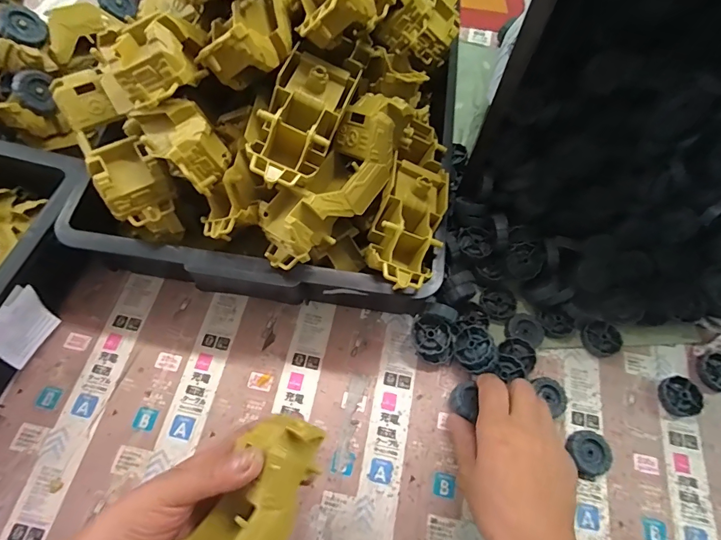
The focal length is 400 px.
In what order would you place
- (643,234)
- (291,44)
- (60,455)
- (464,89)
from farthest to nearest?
(464,89) > (643,234) > (60,455) > (291,44)

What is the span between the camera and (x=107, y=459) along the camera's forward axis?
0.367m

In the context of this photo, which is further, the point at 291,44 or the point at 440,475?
the point at 440,475

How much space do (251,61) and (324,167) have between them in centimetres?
10.4

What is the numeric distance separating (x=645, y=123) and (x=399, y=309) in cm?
30.8

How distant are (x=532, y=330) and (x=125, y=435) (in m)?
0.416

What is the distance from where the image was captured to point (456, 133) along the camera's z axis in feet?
1.775

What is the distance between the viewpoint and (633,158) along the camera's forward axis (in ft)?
1.363

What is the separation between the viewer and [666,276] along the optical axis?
437 mm

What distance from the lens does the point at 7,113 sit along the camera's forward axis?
40.7 cm

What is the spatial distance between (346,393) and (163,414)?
0.177 meters

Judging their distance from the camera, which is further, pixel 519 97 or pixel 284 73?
pixel 519 97

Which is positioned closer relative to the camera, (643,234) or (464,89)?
(643,234)

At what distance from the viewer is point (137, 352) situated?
0.409 metres

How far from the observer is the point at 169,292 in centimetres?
43.8

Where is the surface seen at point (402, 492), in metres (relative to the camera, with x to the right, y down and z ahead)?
(0.038, 0.203, 0.369)

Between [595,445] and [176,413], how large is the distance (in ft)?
1.314

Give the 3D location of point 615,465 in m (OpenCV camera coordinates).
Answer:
(0.245, 0.188, 0.390)

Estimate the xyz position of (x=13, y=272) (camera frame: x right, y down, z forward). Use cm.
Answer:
(-29.1, 0.2, 33.8)

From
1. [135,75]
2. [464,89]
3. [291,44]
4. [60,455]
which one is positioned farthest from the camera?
[464,89]

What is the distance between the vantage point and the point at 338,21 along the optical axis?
292 mm

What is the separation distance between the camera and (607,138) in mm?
415

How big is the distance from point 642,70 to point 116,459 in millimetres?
616
